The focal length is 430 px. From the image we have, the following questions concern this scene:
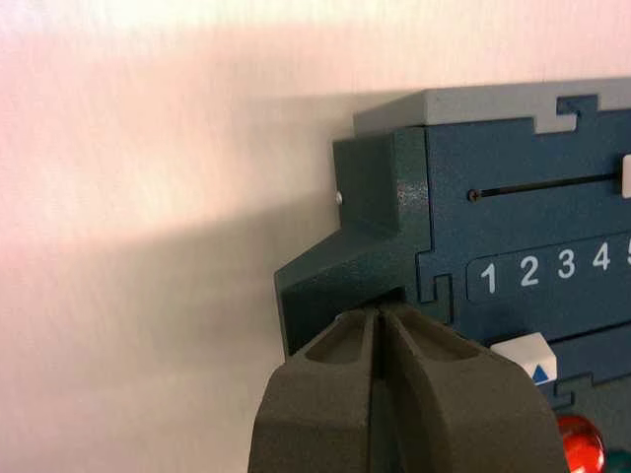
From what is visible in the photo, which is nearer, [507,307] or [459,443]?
[459,443]

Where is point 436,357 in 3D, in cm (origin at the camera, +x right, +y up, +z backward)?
(2.7, -2.6, -9.1)

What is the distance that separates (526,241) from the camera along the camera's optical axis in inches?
5.04

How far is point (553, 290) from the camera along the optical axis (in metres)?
0.13

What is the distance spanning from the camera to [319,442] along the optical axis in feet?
0.23

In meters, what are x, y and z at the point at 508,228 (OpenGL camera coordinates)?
(0.059, 0.003, -0.126)

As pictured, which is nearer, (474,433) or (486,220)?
(474,433)

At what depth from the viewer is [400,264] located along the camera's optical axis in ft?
0.40

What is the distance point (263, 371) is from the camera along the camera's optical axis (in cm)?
17.7

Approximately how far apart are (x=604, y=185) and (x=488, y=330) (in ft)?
0.20

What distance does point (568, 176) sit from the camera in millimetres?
128

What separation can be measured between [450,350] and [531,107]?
79mm

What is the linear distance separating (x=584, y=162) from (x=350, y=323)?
90mm

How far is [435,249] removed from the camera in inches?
4.86

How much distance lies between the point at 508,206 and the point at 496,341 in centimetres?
4.3

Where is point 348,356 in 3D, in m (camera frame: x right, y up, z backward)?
(0.007, -0.026, -0.092)

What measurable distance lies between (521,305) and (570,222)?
3.1cm

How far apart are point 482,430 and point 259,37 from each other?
14.6 centimetres

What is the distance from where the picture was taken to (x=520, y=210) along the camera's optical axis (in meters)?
0.13

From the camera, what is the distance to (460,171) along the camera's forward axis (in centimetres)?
12.1

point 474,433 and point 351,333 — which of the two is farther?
point 351,333
